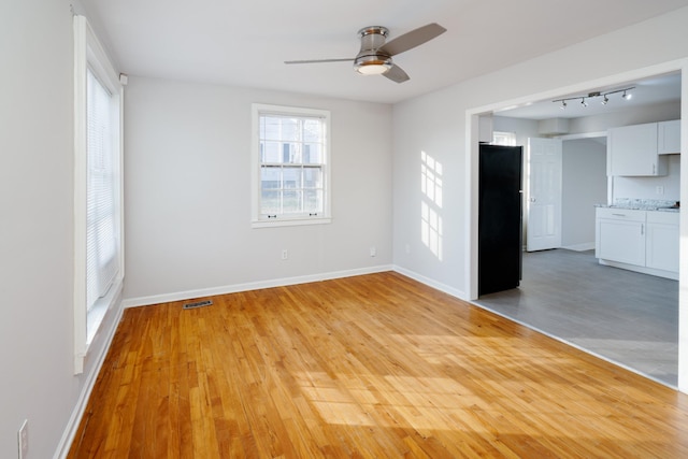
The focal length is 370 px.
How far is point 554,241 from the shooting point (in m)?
7.67

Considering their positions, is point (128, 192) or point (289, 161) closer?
point (128, 192)

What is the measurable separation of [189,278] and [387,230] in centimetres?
303

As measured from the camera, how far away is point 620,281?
5281mm

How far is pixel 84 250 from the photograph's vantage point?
7.20 feet

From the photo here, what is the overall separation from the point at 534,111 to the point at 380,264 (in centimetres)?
392

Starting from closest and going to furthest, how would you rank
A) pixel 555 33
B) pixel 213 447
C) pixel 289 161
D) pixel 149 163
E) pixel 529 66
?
pixel 213 447
pixel 555 33
pixel 529 66
pixel 149 163
pixel 289 161

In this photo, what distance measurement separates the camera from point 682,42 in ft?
8.33

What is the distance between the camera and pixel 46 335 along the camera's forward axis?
1726 mm

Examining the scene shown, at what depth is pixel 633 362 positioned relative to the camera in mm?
2889

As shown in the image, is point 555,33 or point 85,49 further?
point 555,33

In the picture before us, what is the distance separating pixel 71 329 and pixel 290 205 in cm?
336

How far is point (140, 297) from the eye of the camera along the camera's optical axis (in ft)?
14.1

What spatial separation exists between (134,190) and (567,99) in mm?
6103

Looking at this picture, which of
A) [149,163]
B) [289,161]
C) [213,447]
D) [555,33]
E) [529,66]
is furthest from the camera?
[289,161]

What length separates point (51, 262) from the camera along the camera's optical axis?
1.79m

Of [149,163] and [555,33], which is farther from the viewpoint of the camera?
[149,163]

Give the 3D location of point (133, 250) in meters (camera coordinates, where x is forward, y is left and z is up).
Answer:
(4.24, 2.43, -0.25)

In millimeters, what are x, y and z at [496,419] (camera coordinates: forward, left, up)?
(2213, -916, -1146)

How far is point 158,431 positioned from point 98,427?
0.37 metres

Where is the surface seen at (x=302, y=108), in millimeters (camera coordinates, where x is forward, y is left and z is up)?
(5082, 573, 1680)

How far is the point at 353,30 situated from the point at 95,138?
2261 mm

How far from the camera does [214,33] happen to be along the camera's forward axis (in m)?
3.03
